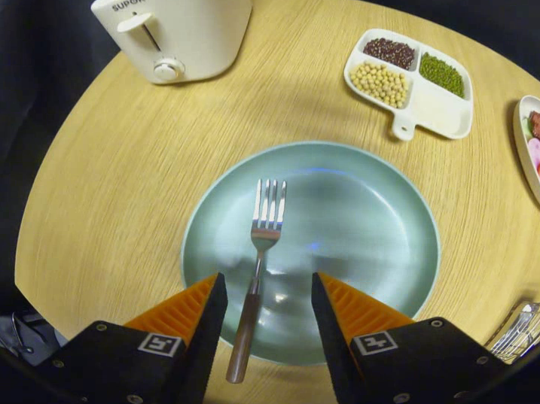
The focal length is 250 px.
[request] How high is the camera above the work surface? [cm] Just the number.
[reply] 21.8
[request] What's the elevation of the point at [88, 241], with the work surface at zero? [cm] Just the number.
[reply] 0.0
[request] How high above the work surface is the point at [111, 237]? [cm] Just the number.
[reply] 0.0
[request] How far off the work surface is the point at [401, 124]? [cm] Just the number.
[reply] 2.2
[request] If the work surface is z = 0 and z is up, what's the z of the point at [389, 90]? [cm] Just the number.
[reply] 1.7
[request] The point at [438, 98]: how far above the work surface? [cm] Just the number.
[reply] 1.6
